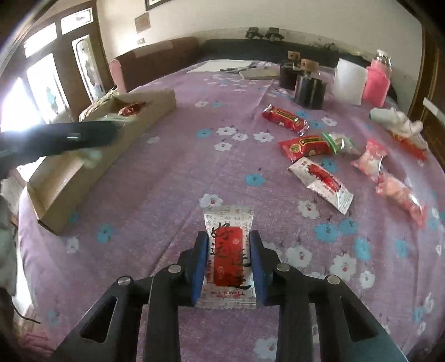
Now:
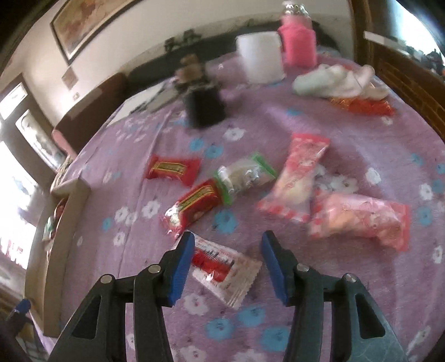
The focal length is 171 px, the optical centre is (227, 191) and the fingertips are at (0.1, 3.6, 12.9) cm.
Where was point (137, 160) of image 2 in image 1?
[244, 102]
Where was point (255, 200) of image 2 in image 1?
[347, 160]
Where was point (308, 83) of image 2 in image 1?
[380, 115]
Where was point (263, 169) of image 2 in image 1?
[353, 146]
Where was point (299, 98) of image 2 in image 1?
[372, 122]
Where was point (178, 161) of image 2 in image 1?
[295, 116]
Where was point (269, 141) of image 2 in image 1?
[353, 136]
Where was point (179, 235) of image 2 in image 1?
[296, 159]
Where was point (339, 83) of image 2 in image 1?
[399, 124]
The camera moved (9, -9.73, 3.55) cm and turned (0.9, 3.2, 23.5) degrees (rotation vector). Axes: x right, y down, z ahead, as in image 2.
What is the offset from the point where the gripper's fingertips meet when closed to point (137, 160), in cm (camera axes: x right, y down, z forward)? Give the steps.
In image 1: (244, 102)
Lens distortion: too large to triangulate
Depth ≈ 24.1 cm
Right of the camera ≈ -14.1 cm
Down from the camera ≈ -4.8 cm
Offset = (right, down, depth) − fingertips = (-14.1, -4.8, 24.1) − (0.1, 3.6, 12.9) = (-14.2, -8.4, 11.2) cm
Is that point where the fingertips would close? no
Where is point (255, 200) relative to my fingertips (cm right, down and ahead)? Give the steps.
In image 1: (347, 160)
Lens distortion: too large to triangulate
Depth ≈ 14.7 cm
Right of the camera = (x − centre x) × depth ÷ focal length = (255 − 227) × 14.7 ÷ 171 = 2.4 cm
Down from the camera = (y − centre y) × depth ÷ focal length = (200 − 191) × 14.7 ÷ 171 = 0.8 cm
Offset = (right, down, depth) − fingertips = (2.4, 0.8, 14.7) − (0.1, 3.6, 12.9) = (2.3, -2.8, 1.8) cm
Is that point where the fingertips would close? no
